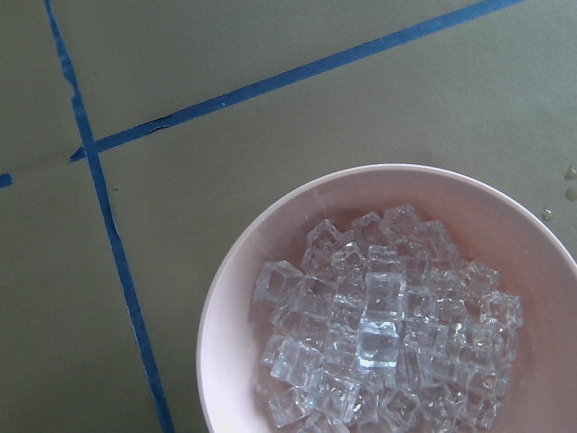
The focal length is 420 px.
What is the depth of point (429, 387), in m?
0.257
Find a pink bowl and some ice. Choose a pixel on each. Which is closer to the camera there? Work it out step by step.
Pink bowl: pixel (496, 232), depth ≈ 23.2 cm
Ice: pixel (277, 281), depth ≈ 27.3 cm
Comparison: 23.2 < 27.3
Closer to the camera: pink bowl
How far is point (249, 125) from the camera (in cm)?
32.4
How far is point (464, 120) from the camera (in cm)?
30.6
